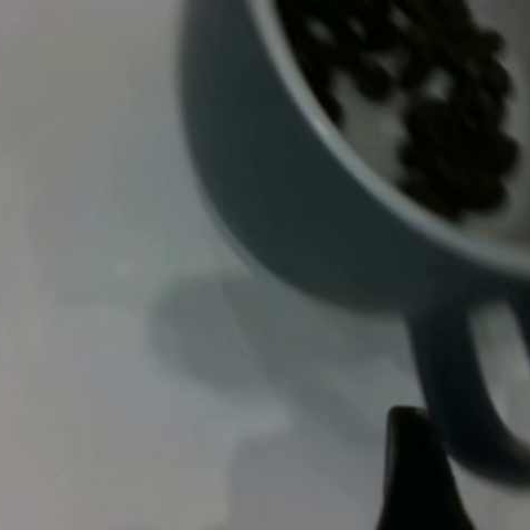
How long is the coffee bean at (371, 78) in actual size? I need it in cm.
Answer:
about 1.3 centimetres
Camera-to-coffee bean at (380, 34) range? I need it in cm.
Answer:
about 18.5 centimetres
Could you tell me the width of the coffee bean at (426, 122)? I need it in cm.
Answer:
about 1.2 centimetres
